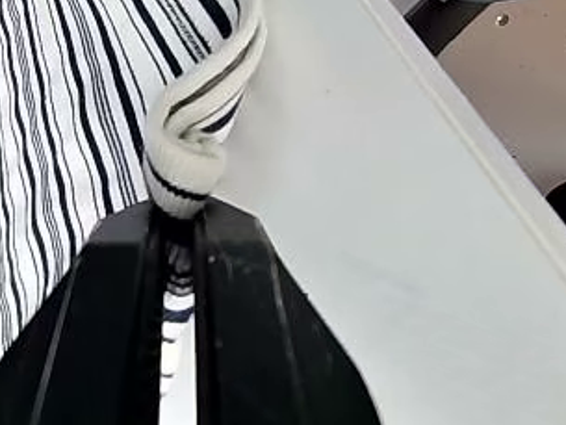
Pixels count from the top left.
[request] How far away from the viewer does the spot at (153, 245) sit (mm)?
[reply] 79 mm
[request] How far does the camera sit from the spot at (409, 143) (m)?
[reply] 0.110 m
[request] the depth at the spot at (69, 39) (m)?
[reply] 0.182 m
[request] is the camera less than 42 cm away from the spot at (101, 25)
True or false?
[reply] true
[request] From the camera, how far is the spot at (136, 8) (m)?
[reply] 0.160 m
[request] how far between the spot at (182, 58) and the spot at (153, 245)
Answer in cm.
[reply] 8.0 cm
